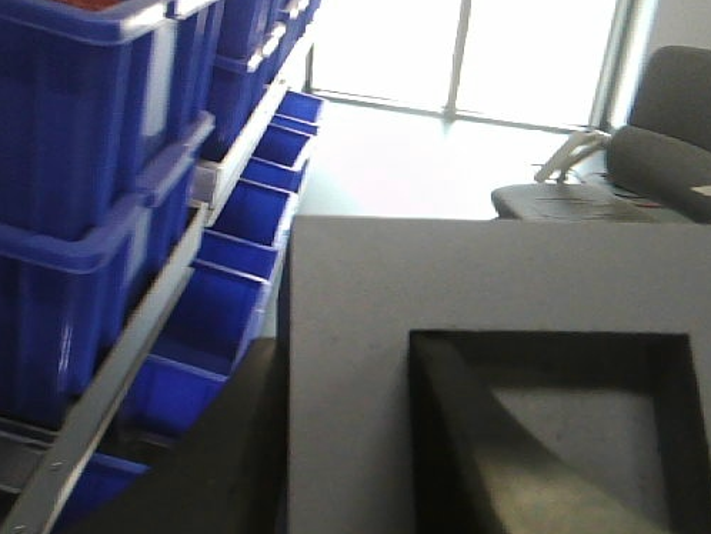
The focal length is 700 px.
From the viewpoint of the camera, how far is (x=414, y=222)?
0.126 m

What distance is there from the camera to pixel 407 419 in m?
0.119

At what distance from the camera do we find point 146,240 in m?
0.682

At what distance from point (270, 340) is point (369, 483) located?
2.8 cm

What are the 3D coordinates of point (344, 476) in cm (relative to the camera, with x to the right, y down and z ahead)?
(-0.2, 3.3, 11.6)

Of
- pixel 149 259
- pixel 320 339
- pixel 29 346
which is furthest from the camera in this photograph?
pixel 149 259

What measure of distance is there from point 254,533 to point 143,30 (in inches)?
16.83

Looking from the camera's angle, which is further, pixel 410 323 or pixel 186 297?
pixel 186 297

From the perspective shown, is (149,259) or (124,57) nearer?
(124,57)

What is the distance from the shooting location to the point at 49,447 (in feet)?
1.767

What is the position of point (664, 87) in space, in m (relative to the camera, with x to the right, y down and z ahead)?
(0.880, -0.511, 1.992)

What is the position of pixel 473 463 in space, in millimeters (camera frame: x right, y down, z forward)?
(13, 22, 82)

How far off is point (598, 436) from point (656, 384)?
0.57 inches

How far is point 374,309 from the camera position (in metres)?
0.123

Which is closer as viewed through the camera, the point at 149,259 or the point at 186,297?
the point at 149,259

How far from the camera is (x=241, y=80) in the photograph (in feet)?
3.307

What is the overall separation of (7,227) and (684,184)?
175.8 centimetres

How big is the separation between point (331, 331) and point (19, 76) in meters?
0.394

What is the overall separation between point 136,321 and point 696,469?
623mm

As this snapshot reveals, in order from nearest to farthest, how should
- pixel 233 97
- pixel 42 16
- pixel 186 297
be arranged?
1. pixel 42 16
2. pixel 233 97
3. pixel 186 297

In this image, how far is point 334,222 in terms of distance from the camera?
126 mm

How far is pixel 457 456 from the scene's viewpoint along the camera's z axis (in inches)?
3.43

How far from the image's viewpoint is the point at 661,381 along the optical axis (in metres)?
0.130
